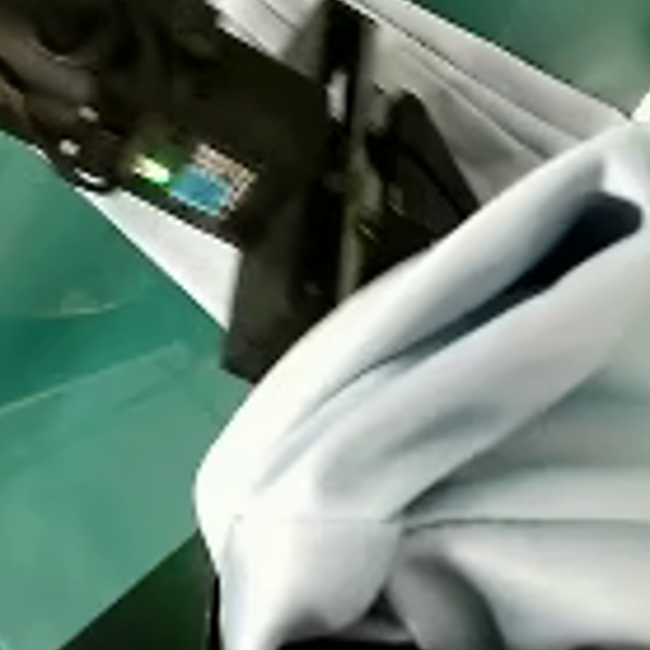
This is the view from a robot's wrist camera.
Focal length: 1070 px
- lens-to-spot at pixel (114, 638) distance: 12.0 cm
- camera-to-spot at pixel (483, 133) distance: 37.4 cm
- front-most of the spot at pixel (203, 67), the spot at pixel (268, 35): the spot at pixel (203, 67)
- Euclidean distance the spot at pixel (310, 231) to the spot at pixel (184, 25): 6.8 cm
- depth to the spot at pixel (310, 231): 31.9 cm
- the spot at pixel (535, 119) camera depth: 36.3 cm
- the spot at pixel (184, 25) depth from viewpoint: 30.0 cm
